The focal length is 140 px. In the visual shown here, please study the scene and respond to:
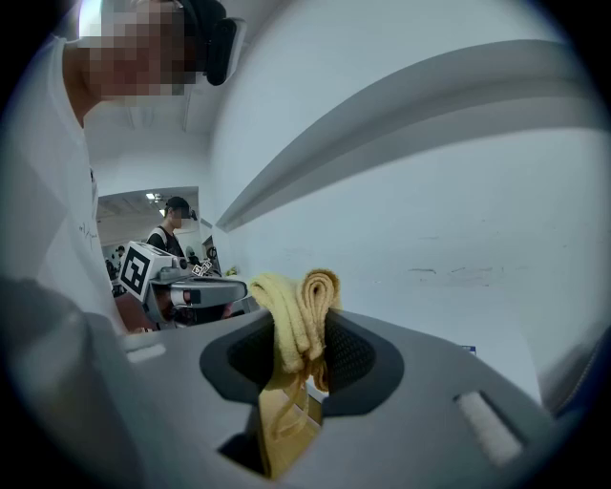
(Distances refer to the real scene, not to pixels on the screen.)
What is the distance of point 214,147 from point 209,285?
2419 millimetres

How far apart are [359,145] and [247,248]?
1.31 metres

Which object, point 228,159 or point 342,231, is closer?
point 342,231

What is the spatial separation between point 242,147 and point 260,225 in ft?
1.96

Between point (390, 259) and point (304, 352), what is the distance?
0.44m

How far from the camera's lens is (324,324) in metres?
0.10

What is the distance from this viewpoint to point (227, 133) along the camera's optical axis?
45.43 inches

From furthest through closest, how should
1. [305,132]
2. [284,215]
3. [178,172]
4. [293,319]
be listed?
1. [178,172]
2. [284,215]
3. [305,132]
4. [293,319]

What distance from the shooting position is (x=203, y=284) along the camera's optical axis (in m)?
0.17

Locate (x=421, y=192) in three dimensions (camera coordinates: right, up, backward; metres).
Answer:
(0.332, 0.138, -0.334)

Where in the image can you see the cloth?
(300,300)

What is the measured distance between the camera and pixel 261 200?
3.476 ft

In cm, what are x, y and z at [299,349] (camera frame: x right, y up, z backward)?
(-0.4, -7.4, -8.5)

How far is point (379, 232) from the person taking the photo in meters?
0.45

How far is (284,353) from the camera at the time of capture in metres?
0.08

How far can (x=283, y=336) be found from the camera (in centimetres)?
8.5

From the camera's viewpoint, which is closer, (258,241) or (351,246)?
(351,246)

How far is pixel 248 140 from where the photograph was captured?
78.1cm
